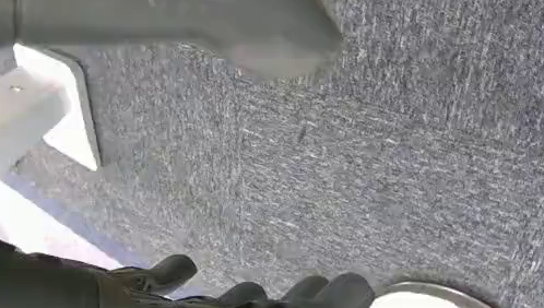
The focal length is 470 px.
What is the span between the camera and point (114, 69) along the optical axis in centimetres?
105.7

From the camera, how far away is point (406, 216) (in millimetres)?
766

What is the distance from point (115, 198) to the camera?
1.309 metres

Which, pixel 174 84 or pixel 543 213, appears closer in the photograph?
pixel 543 213

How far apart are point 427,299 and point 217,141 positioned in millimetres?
482

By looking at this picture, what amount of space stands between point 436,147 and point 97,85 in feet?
2.641

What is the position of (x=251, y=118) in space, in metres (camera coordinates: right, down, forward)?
(-0.039, -0.065, 0.871)

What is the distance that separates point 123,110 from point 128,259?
0.548 metres

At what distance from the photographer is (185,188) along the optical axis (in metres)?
1.091

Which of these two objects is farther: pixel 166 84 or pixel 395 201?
pixel 166 84

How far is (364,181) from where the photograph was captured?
78.3cm

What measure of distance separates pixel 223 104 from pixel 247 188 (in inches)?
7.13

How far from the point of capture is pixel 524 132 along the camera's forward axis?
60.6cm

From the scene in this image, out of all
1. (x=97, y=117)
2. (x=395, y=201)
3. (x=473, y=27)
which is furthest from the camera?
(x=97, y=117)

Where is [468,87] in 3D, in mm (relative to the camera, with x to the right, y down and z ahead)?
(250, -85, 623)

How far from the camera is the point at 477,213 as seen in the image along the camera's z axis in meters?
0.691

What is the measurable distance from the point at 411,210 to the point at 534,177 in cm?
18.6

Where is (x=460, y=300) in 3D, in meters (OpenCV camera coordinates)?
(0.296, 0.232, 0.754)

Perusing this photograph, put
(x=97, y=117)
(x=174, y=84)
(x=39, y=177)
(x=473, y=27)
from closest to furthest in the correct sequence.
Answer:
(x=473, y=27) < (x=174, y=84) < (x=97, y=117) < (x=39, y=177)

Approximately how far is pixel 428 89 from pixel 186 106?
498mm

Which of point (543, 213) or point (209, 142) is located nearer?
point (543, 213)

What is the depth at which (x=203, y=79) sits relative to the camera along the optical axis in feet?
2.950

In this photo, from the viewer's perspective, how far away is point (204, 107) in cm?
93.4
